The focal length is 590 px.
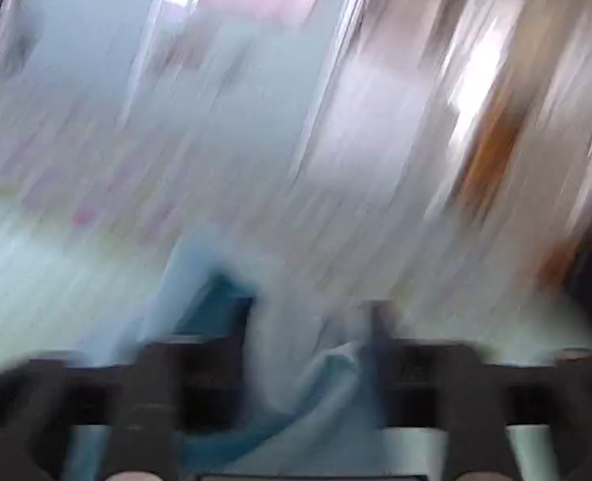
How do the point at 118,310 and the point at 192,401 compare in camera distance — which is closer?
the point at 192,401

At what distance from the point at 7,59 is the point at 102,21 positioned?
0.436 meters

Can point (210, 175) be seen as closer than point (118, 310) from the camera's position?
No

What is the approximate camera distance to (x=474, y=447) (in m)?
0.067

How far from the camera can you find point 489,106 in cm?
240.2

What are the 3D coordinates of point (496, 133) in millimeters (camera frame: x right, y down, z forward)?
(862, -448, 2441)

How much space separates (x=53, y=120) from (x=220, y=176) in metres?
0.333

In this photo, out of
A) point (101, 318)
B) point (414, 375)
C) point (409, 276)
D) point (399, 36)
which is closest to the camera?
point (414, 375)

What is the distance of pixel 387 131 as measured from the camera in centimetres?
229.8

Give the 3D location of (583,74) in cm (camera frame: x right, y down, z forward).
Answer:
(128.0, -71.3, 236.3)

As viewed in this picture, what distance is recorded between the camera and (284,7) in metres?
2.118

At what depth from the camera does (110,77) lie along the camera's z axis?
7.184 feet

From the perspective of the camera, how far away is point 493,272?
0.946m

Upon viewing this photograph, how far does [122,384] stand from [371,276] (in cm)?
72.0

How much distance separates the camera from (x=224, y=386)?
9.1 centimetres

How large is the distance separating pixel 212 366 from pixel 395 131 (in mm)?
2284

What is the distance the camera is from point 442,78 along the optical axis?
2232 mm

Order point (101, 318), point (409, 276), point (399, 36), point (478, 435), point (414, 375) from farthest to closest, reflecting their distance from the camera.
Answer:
point (399, 36)
point (409, 276)
point (101, 318)
point (414, 375)
point (478, 435)

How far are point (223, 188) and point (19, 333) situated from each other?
0.531 meters

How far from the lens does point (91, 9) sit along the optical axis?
2088 mm

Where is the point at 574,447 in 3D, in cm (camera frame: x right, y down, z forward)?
(3.5, 2.7, 6.7)

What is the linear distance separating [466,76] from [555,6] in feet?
1.854

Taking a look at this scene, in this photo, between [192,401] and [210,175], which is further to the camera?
[210,175]
